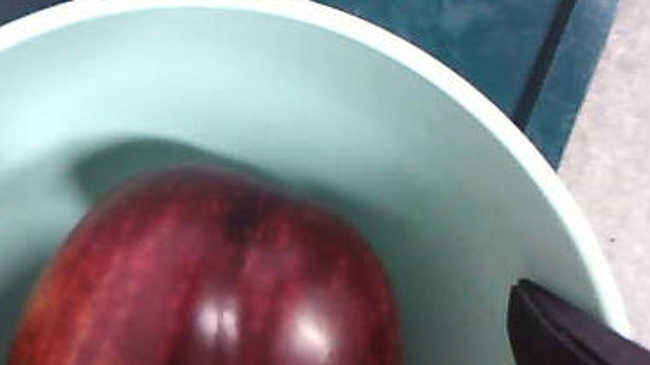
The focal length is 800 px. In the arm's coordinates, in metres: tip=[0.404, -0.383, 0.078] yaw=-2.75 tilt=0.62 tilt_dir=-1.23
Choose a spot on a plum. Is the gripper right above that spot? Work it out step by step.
Plum: at (204, 362)
Where the gripper would land: (256, 308)
Gap right in the picture ≈ -0.007 m
Gap up in the picture ≈ -0.007 m
Picture right, in the arm's axes = (cos(yaw), sin(yaw)) = (cos(-2.75), sin(-2.75)) = (-0.924, -0.382)
Picture up, in the arm's axes = (-sin(yaw), cos(yaw)) = (0.382, -0.924)
Move = gap right × picture right + gap up × picture up = -0.007 × (-0.924, -0.382) + (-0.007) × (0.382, -0.924) = (0.004, 0.009) m
New position = tip + move = (0.404, -0.383) + (0.004, 0.009) = (0.408, -0.374) m
Length of the move = √(0.004² + 0.009²) = 0.010 m
Lined up (within 0.02 m)? 0.010 < 0.02, so yes
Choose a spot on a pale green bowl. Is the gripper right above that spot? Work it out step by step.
Pale green bowl: at (204, 9)
Where the gripper would land: (256, 308)
Gap right in the picture ≈ -0.008 m
Gap up in the picture ≈ 0.044 m
Picture right, in the arm's axes = (cos(yaw), sin(yaw)) = (cos(-2.75), sin(-2.75)) = (-0.924, -0.382)
Picture up, in the arm's axes = (-sin(yaw), cos(yaw)) = (0.382, -0.924)
Move = gap right × picture right + gap up × picture up = -0.008 × (-0.924, -0.382) + 0.044 × (0.382, -0.924) = (0.024, -0.038) m
New position = tip + move = (0.404, -0.383) + (0.024, -0.038) = (0.428, -0.421) m
Length of the move = √(0.024² + (-0.038)²) = 0.045 m
Lined up (within 0.02 m)? 0.045 ≥ 0.02, so no
